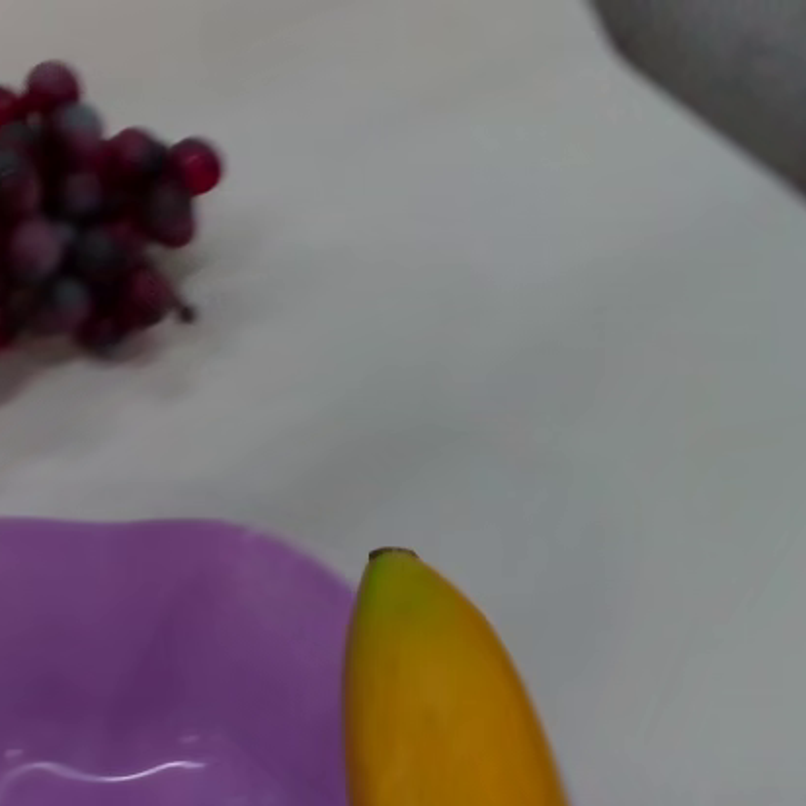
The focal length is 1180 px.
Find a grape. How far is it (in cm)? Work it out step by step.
Position in the image: (36, 248)
Endpoints: (35, 219), (35, 282)
Apparent span = 282 - 219 = 63 px
Real span ≈ 1.8 cm
Distance = focal length * real span / apparent span = 1180 * 1.8 / 63 = 33.7 cm
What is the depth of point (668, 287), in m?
0.442
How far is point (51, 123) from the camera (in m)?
0.359
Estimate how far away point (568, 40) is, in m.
0.521
